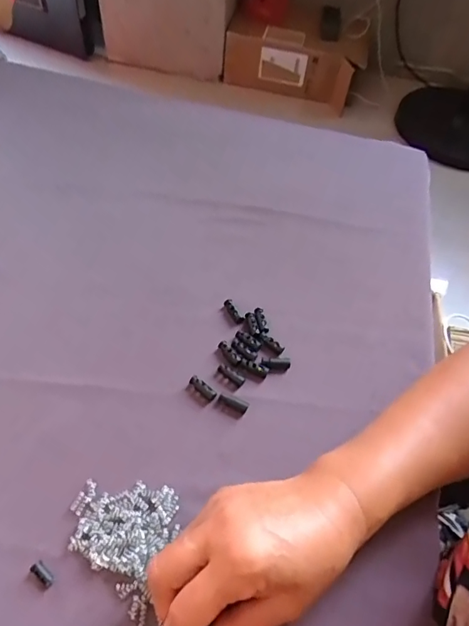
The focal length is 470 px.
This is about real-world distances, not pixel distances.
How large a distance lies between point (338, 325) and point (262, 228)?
0.470 ft

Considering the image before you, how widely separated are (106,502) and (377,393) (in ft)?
0.764

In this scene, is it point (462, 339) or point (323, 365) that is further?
point (462, 339)

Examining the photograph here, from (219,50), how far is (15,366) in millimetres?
1778

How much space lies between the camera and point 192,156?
552 mm

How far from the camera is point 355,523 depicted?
0.282 meters

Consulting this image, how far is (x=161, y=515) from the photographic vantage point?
0.321 m

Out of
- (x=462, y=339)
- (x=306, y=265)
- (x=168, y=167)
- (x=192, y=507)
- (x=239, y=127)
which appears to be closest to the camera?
(x=192, y=507)

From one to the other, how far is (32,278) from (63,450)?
17.5 centimetres

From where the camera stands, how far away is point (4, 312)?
416 mm

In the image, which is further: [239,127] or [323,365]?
[239,127]

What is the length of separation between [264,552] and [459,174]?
62.48 inches

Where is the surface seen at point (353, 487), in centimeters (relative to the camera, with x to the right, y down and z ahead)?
(7.5, 11.0, 29.3)

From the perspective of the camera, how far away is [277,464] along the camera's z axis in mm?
353

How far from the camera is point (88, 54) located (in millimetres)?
1913

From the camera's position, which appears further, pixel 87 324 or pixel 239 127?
pixel 239 127

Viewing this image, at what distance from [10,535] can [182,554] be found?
130mm

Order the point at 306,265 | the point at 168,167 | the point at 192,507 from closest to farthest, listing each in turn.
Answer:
the point at 192,507
the point at 306,265
the point at 168,167

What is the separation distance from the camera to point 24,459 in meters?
0.340

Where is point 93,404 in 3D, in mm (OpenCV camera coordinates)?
(-112, 73, 371)

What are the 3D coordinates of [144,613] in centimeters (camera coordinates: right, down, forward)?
(-5.6, 18.6, 28.8)

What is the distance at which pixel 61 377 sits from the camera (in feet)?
1.256

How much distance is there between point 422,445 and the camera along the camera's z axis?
311mm
